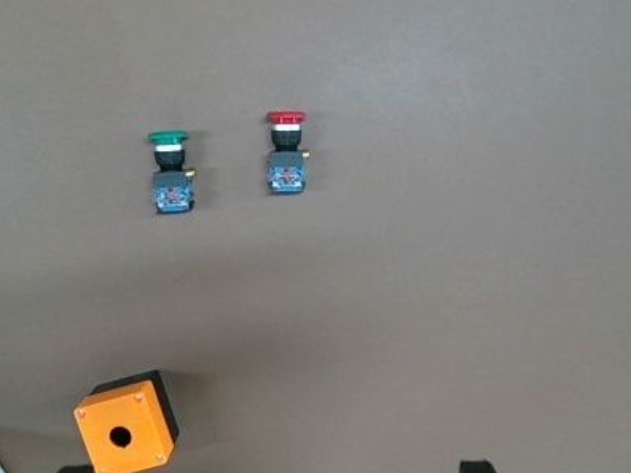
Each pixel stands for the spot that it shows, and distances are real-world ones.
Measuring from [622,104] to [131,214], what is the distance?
0.508m

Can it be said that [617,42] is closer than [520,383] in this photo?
Yes

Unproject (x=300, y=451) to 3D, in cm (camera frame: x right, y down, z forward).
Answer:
(-1.6, 23.6, 67.0)

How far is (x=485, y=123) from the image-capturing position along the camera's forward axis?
618 mm

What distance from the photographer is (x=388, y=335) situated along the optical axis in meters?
0.650

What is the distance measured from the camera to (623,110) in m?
0.616

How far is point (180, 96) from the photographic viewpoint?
616 mm

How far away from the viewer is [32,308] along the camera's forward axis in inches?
25.45

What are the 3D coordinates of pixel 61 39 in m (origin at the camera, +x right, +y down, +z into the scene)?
(-0.249, -0.194, 0.607)

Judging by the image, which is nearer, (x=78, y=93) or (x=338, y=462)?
(x=78, y=93)

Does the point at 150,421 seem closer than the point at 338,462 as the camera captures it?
Yes

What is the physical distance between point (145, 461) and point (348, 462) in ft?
0.708

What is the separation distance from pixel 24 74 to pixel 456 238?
46.3cm

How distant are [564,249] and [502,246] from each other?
65mm

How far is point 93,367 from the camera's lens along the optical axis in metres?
0.656

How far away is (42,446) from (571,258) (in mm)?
603

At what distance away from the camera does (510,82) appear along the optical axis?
0.612 metres

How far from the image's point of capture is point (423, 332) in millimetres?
650

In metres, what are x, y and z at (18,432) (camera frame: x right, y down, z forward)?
(-0.324, 0.214, 0.666)

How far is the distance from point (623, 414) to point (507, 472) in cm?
14.1

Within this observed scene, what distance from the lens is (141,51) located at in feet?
1.998
